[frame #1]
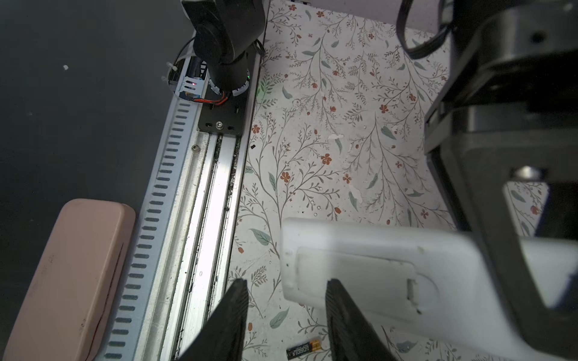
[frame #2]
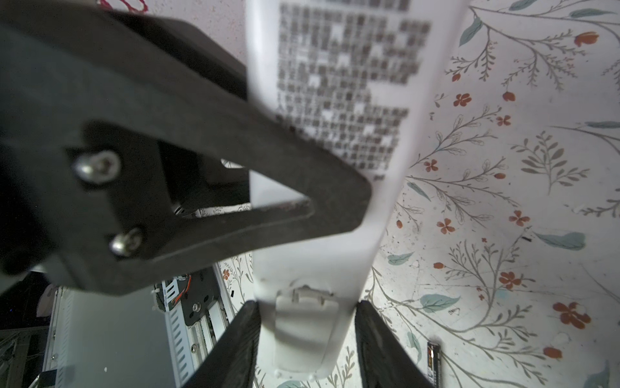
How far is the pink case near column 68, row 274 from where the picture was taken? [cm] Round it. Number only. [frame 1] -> 22
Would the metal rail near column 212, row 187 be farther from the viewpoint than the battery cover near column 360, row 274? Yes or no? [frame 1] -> Yes.
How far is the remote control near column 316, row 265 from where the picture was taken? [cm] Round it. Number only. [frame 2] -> 8
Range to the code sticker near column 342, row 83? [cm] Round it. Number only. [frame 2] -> 5
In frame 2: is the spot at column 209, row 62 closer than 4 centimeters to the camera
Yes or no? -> No.
